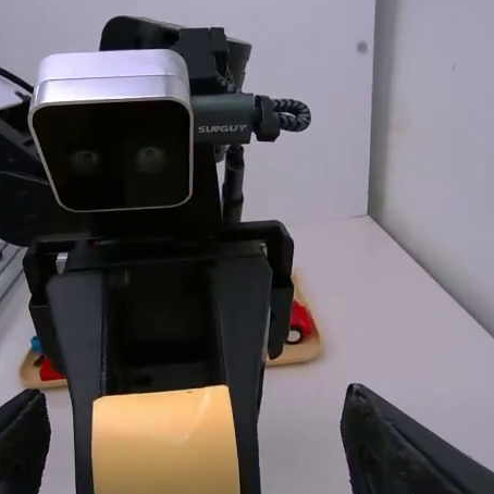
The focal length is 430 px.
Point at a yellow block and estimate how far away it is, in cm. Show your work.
Position in the image: (163, 445)
Edges: (93, 459), (235, 447)
Span in the image = sqrt((235 - 93)^2 + (459 - 447)^2) = 143 px
Real span ≈ 3.1 cm
Depth = focal length * real span / span in the image = 430 * 3.1 / 143 = 9.3 cm
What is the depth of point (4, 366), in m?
0.57
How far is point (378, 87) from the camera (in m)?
0.78
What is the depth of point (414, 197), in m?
0.70
